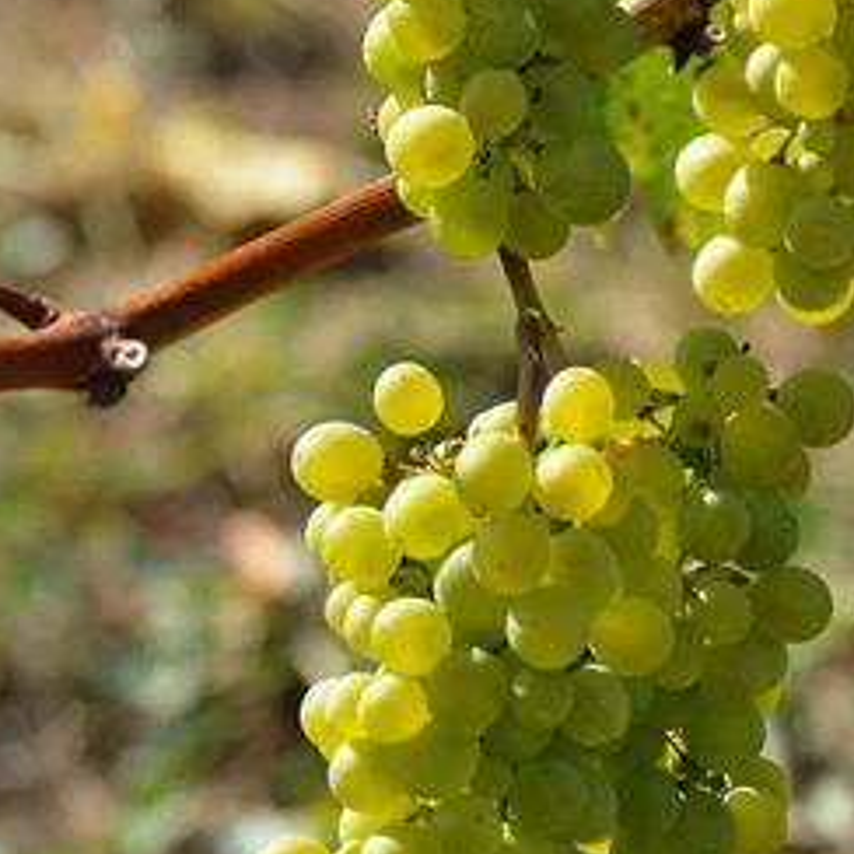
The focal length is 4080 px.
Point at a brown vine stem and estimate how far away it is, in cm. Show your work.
Position in the image: (530, 341)
Opposite edges: (516, 253), (533, 439)
Size in pixels = √((533 − 516)² + (439 − 253)²) = 187 px
Real size ≈ 3.6 cm
Depth = focal length × real size ÷ size in pixels = 4080 × 3.6 ÷ 187 = 78.5 cm
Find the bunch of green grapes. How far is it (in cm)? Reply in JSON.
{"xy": [523, 708], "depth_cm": 75.1}
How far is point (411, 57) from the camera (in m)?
0.770
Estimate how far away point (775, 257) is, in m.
0.820
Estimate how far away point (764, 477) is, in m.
0.790
